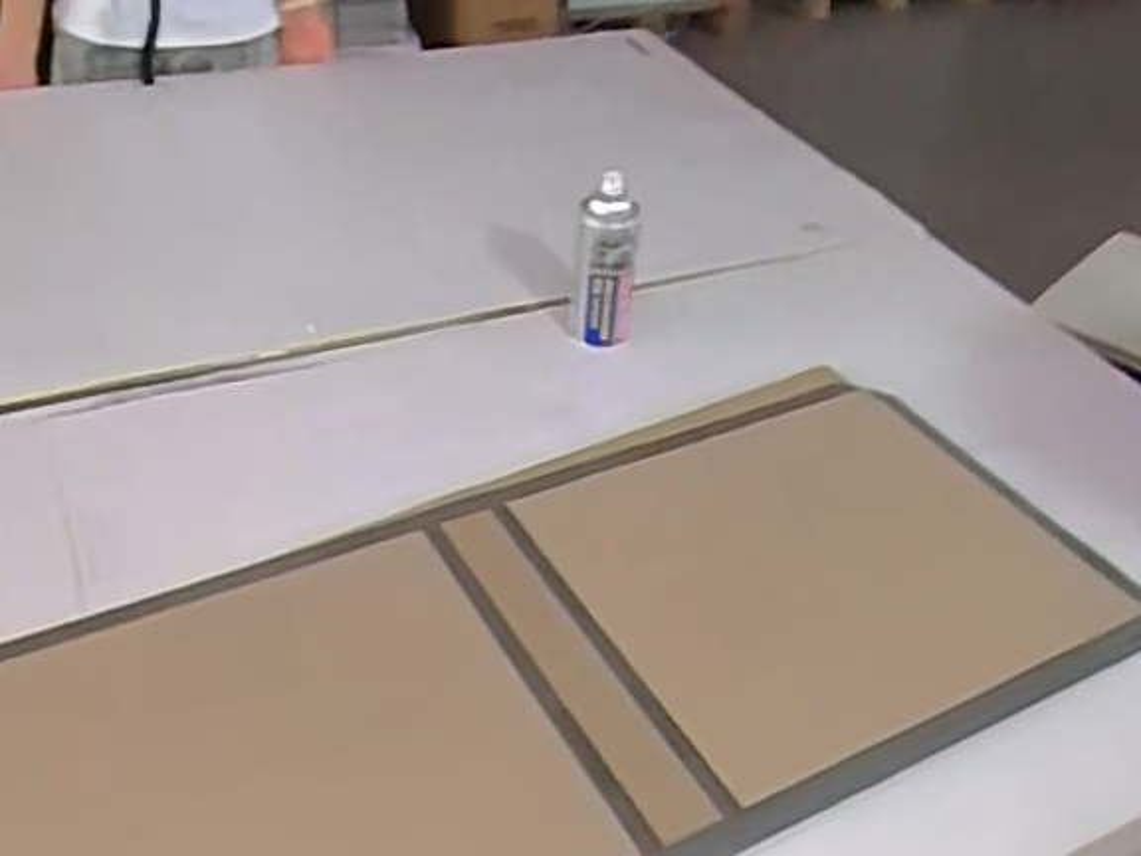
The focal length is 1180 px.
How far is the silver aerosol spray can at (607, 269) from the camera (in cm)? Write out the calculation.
Edge pixels: (614, 170), (598, 348)
Actual span ~ 18.5 cm
Apparent span = sqrt((614 - 598)**2 + (348 - 170)**2) = 179 px
Depth = focal length * actual span / apparent span = 1180 * 18.5 / 179 = 122.0 cm
